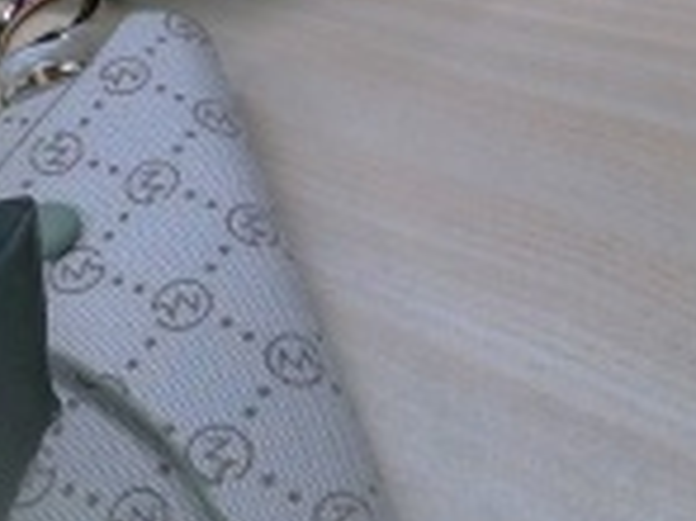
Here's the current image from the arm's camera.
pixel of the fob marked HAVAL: no fob marked HAVAL in view
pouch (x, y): 182,338
